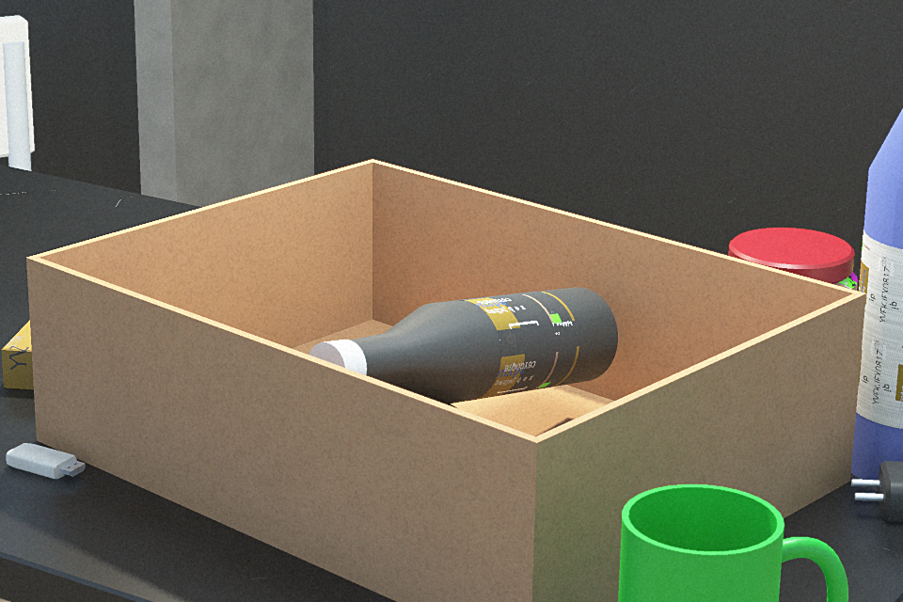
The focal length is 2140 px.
Depth reading at the plug seen at (885, 490)?
about 4.0 ft
Depth reading at the bottle seen at (487, 345)?
about 4.1 ft
Depth reading at point (193, 230)?
about 4.5 ft
Depth reading at point (44, 381)?
about 4.3 ft
Depth reading at point (500, 322)?
about 4.1 ft
Depth reading at point (602, 161)?
about 14.0 ft
How much further from the camera does point (806, 225) appear to be than point (796, 505)?
about 9.7 ft
